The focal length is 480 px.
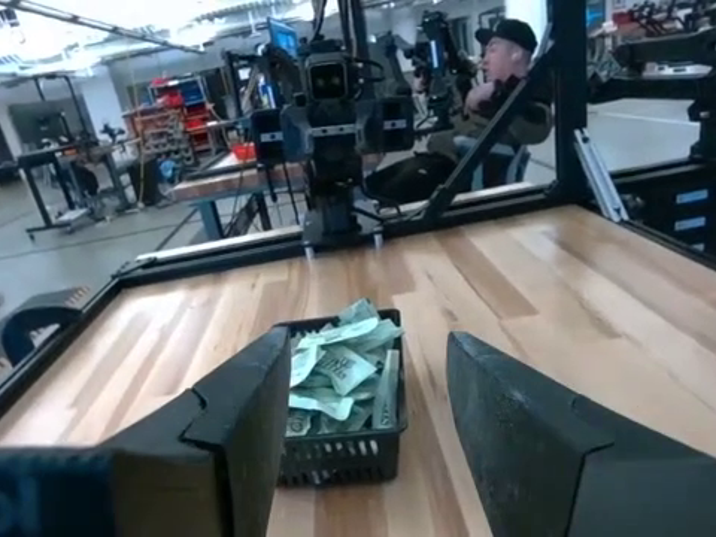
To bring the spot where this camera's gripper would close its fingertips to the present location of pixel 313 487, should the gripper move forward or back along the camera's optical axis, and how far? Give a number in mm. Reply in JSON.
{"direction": "forward", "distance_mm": 208}

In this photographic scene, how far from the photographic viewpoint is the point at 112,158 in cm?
458.3

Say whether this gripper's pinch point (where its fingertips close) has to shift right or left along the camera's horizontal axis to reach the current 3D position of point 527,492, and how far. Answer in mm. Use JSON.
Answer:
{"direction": "right", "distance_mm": 22}

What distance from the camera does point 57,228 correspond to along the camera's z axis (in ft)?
15.483

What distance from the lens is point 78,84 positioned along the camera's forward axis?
442.9cm

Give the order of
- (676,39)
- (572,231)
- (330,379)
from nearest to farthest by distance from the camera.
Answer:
(330,379) < (572,231) < (676,39)

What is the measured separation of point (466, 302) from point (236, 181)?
1.334 metres

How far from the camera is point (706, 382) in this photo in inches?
13.80

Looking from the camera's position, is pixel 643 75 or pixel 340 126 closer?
pixel 340 126

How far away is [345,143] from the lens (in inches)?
22.90

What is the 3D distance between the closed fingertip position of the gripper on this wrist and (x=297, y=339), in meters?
0.306

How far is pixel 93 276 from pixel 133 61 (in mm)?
2216

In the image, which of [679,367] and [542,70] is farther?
[542,70]

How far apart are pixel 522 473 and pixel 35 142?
562.8 centimetres

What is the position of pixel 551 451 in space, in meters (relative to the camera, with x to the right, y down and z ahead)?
(0.027, 0.026, 0.069)

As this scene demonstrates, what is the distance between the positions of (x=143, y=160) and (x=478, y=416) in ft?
15.924

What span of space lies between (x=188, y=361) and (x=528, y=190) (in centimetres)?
60.0

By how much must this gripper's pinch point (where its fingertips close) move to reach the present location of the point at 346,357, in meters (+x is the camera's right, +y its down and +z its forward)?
(-0.012, 0.042, 0.227)

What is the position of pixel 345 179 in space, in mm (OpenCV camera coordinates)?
(-20, -133, 728)

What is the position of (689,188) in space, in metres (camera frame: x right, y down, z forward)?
(0.510, -0.123, 0.769)

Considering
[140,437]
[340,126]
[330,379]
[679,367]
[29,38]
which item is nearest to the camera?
[140,437]

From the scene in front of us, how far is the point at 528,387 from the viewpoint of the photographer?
8.0 centimetres

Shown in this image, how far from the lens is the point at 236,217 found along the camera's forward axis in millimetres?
2174

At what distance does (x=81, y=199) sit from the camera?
15.121 feet

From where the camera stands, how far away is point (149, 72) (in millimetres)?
4443

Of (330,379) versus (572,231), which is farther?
(572,231)

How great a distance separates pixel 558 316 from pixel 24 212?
5546mm
